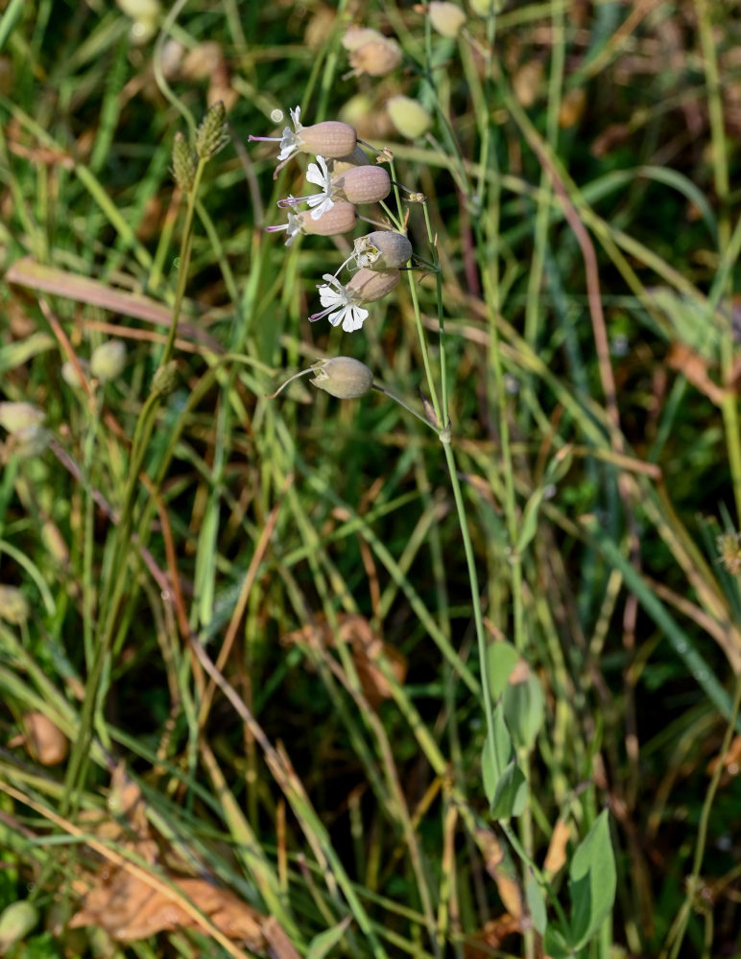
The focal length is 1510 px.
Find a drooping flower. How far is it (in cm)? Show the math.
Pixel: (314, 138)
Endpoints: (250, 138), (357, 137)
Span in the image = √((357 - 250)² + (138 - 137)²) = 107 px
Actual span ≈ 2.6 cm
Distance = focal length · actual span / span in the image = 1510 · 2.6 / 107 = 36.7 cm
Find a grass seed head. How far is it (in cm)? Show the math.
Pixel: (183, 163)
Endpoints: (179, 130), (187, 192)
Span in the image = √((187 - 179)² + (192 - 130)²) = 63 px
Actual span ≈ 1.5 cm
Distance = focal length · actual span / span in the image = 1510 · 1.5 / 63 = 36.0 cm
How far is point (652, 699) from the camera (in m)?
0.574
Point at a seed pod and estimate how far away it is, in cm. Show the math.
Pixel: (343, 377)
Endpoints: (311, 367), (372, 383)
Span in the image = √((372 - 311)² + (383 - 367)²) = 63 px
Actual span ≈ 1.5 cm
Distance = focal length · actual span / span in the image = 1510 · 1.5 / 63 = 36.0 cm
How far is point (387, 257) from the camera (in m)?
0.348
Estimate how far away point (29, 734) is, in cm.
48.0
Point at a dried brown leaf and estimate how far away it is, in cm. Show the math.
Pixel: (163, 908)
Endpoints: (83, 899), (265, 920)
Span in the image = √((265 - 83)² + (920 - 899)²) = 183 px
Actual span ≈ 5.4 cm
Distance = focal length · actual span / span in the image = 1510 · 5.4 / 183 = 44.6 cm
